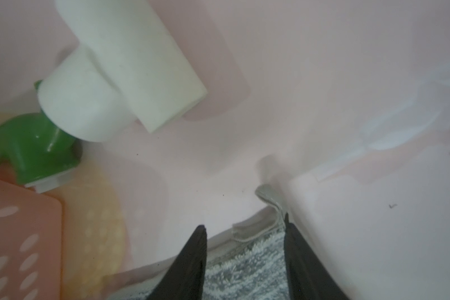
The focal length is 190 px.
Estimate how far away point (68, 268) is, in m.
0.154
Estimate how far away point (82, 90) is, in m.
0.080
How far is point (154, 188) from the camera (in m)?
0.131
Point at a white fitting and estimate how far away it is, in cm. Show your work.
Pixel: (127, 77)
Opposite edges: (39, 103), (161, 21)
Apparent size = √((161 − 39)² + (103 − 21)²) = 147 px
Physical size ≈ 6.3 cm
Depth = focal length × physical size ÷ apparent size = 190 × 6.3 ÷ 147 = 8.1 cm
